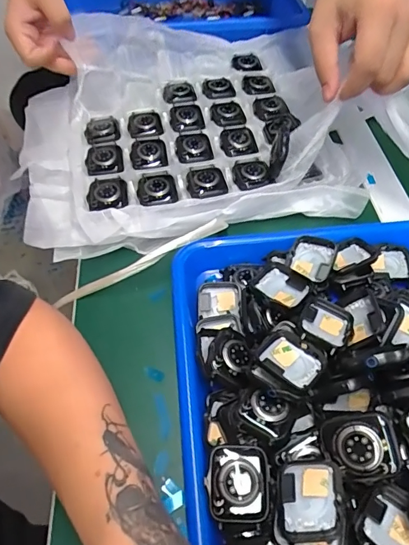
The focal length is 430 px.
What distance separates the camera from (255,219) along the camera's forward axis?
0.432 meters

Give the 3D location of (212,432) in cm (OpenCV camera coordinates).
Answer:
(0.5, 10.8, 29.0)

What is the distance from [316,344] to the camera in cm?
30.0

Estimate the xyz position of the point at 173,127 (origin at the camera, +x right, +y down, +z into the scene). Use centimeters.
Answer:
(-3.4, -16.2, 48.1)

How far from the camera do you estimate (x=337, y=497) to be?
9.95 inches

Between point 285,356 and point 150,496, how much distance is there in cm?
13.4

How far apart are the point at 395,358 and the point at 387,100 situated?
0.228 metres

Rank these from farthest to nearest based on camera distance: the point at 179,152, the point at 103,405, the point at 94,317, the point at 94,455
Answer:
the point at 179,152, the point at 94,317, the point at 103,405, the point at 94,455

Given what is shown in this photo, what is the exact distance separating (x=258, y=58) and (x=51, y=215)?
1.100 feet

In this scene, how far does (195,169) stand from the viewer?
44.2cm

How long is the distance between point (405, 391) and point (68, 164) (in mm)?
395

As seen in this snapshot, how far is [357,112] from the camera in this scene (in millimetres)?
527

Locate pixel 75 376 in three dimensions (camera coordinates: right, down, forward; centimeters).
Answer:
(-7.9, 6.3, 26.2)

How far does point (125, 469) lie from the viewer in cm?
21.5

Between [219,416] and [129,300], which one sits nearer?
[219,416]

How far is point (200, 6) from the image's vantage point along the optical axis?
722 mm

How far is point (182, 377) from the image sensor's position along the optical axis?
310mm

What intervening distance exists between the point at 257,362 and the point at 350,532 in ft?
0.362

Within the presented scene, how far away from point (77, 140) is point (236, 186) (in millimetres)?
194

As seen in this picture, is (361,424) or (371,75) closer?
(361,424)

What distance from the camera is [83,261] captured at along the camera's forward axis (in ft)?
1.351

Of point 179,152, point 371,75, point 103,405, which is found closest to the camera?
point 103,405

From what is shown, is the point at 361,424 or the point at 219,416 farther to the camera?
the point at 219,416
